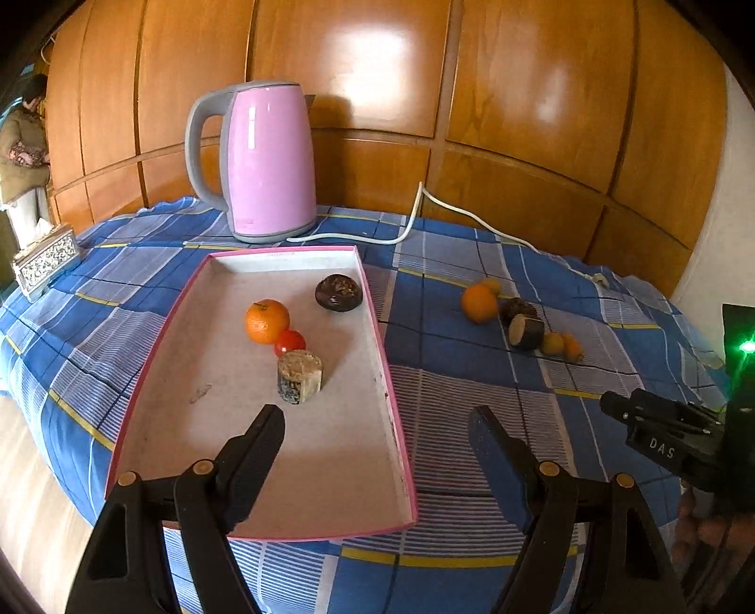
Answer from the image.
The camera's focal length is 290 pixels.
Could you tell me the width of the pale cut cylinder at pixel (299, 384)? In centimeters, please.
Approximately 3 centimeters.
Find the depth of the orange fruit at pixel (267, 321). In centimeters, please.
I'd say 22 centimeters.
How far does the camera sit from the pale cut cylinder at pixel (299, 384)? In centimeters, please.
Roughly 19 centimeters from the viewpoint.
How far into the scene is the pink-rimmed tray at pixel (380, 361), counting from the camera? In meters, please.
0.21 meters or so.
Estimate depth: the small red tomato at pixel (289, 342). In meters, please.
The camera is 0.22 meters from the small red tomato at pixel (289, 342).
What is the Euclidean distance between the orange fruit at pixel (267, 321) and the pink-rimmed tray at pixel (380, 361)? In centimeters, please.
Approximately 10 centimeters.
